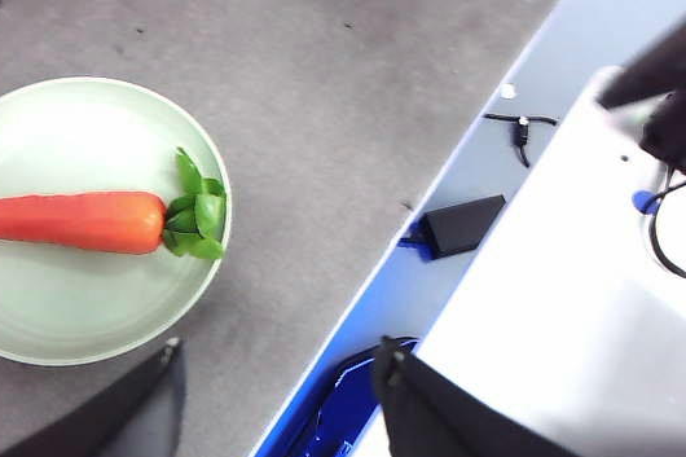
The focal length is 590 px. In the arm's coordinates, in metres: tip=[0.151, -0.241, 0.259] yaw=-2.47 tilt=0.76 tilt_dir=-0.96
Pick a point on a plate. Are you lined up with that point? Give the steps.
Plate: at (53, 303)
Where the gripper would land if lowered straight down: (259, 441)
Error right in the picture ≈ -0.135 m
Error up in the picture ≈ 0.084 m
Picture right, in the arm's axes = (cos(yaw), sin(yaw)) = (cos(-2.47), sin(-2.47)) = (-0.783, -0.622)
Picture up, in the arm's axes = (-sin(yaw), cos(yaw)) = (0.622, -0.783)
Move = error right × picture right + error up × picture up = -0.135 × (-0.783, -0.622) + 0.084 × (0.622, -0.783) = (0.158, 0.018) m
Goal = tip + move = (0.151, -0.241) + (0.158, 0.018) = (0.309, -0.223) m
Distance to move = √(0.158² + 0.018²) = 0.159 m
Lined up (within 0.02 m)? 0.159 ≥ 0.02, so no
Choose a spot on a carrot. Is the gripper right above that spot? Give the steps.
Carrot: at (64, 222)
Where the gripper would land if lowered straight down: (259, 441)
Error right in the picture ≈ -0.125 m
Error up in the picture ≈ 0.129 m
Picture right, in the arm's axes = (cos(yaw), sin(yaw)) = (cos(-2.47), sin(-2.47)) = (-0.783, -0.622)
Picture up, in the arm's axes = (-sin(yaw), cos(yaw)) = (0.622, -0.783)
Move = error right × picture right + error up × picture up = -0.125 × (-0.783, -0.622) + 0.129 × (0.622, -0.783) = (0.178, -0.023) m
Goal = tip + move = (0.151, -0.241) + (0.178, -0.023) = (0.329, -0.264) m
Distance to move = √(0.178² + (-0.023)²) = 0.179 m
Lined up (within 0.02 m)? 0.179 ≥ 0.02, so no
